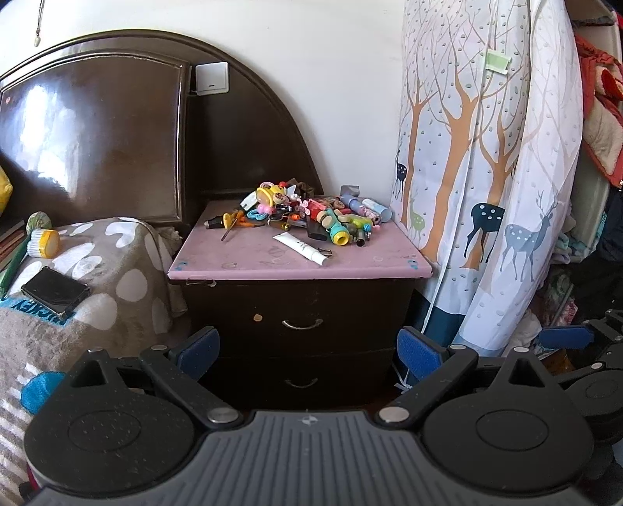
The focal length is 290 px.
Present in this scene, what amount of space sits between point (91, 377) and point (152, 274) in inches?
19.37

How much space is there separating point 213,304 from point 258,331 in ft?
0.345

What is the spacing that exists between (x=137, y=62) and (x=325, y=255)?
0.643 meters

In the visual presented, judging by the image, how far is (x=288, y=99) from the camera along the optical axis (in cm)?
68.0

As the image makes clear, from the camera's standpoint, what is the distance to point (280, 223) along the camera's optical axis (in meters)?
0.598

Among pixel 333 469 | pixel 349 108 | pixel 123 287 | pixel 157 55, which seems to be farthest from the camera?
pixel 349 108

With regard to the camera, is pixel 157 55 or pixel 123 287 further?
pixel 157 55

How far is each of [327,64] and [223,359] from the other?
0.765 metres

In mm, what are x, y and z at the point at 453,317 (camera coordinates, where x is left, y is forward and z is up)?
(-299, 541, -118)

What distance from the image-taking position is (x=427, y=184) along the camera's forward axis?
51.1 centimetres

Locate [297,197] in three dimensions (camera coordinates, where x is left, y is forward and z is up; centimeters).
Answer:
(2.3, 61.4, 13.5)

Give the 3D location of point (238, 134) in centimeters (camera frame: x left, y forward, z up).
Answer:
(18.2, 69.4, 32.9)

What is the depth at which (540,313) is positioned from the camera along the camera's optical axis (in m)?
0.829

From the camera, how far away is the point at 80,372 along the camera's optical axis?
0.220ft

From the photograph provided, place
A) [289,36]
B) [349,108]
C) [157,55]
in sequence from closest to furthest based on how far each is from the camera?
[157,55]
[289,36]
[349,108]

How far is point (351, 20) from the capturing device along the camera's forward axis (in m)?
0.562

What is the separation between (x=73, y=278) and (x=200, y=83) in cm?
53.5

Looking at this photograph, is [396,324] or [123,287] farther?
[396,324]

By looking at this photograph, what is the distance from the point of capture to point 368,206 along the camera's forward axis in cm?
70.1

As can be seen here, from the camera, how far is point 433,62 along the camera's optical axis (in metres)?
0.411

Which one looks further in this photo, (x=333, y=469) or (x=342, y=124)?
(x=342, y=124)

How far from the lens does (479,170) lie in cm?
40.6

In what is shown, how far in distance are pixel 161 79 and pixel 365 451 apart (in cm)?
73.4
